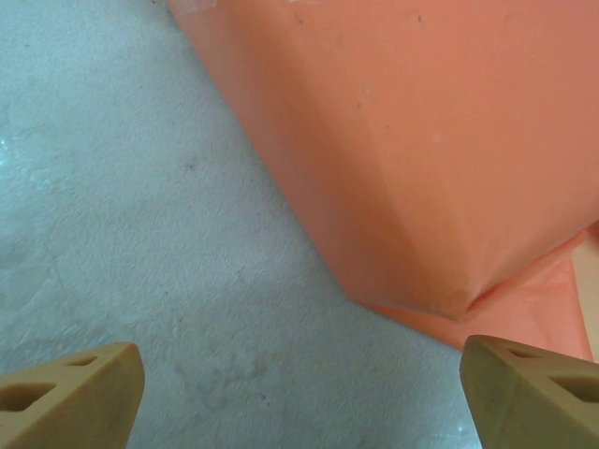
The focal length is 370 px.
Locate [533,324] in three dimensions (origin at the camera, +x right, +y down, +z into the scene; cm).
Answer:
(8.2, 3.5, 12.5)

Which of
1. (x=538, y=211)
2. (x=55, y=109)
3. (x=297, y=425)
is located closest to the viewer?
(x=538, y=211)

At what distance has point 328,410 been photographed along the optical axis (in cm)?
12.1

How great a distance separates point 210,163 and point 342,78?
0.284ft

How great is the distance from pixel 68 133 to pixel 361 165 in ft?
0.436

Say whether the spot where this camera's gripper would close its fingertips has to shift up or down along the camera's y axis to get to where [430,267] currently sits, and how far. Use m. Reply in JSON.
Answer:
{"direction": "up", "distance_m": 0.027}

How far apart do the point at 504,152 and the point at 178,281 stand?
10.9 cm

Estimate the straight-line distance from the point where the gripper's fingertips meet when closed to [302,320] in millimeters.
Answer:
34

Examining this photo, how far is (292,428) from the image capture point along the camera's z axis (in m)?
0.119

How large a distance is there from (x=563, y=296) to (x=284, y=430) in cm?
10.7

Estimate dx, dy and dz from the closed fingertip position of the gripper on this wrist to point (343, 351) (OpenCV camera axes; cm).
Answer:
(1.6, 1.0, 3.2)

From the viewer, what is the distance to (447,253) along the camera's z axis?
5.9cm

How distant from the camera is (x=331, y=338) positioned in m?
0.126

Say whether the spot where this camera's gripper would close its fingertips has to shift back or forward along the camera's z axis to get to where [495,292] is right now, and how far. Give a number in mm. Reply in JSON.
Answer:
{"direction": "back", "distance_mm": 31}

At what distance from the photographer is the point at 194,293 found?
130 mm

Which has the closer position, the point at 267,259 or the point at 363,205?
the point at 363,205

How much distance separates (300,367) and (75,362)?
0.069 meters

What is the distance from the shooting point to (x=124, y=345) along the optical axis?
88 millimetres

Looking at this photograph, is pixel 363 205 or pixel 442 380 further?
pixel 442 380

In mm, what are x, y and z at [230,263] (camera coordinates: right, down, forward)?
(-24, 15, 132)

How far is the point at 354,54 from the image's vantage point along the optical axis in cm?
6.7

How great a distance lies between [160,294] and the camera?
12.9 centimetres

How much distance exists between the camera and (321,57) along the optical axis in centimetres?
6.8

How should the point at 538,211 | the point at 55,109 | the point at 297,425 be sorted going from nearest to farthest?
the point at 538,211 < the point at 297,425 < the point at 55,109

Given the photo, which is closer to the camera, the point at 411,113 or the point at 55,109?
the point at 411,113

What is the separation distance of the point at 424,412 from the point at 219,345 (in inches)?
2.85

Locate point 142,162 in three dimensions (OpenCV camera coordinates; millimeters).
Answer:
(-60, -23, 142)
